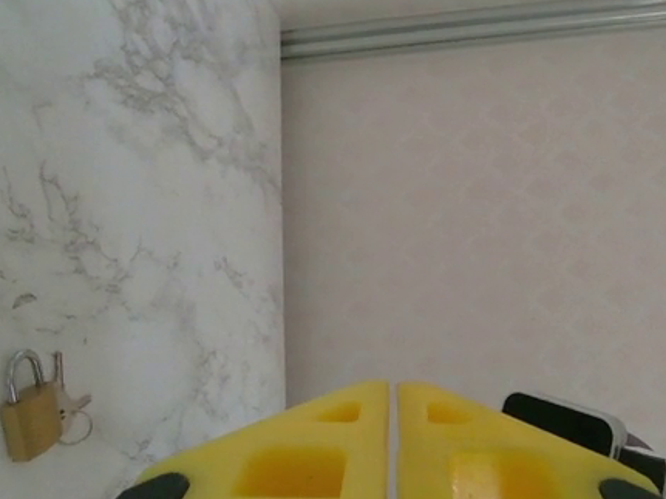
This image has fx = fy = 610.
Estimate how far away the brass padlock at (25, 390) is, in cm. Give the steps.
Physical span ≈ 4.3 cm
Opposite edges: (19, 350), (36, 456)
Apparent span = sqrt((36 - 19)^2 + (456 - 350)^2) = 107 px
Depth = focal length * physical span / apparent span = 610 * 4.3 / 107 = 24.5 cm
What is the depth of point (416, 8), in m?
0.751
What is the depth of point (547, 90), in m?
0.754
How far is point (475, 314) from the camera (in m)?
0.702
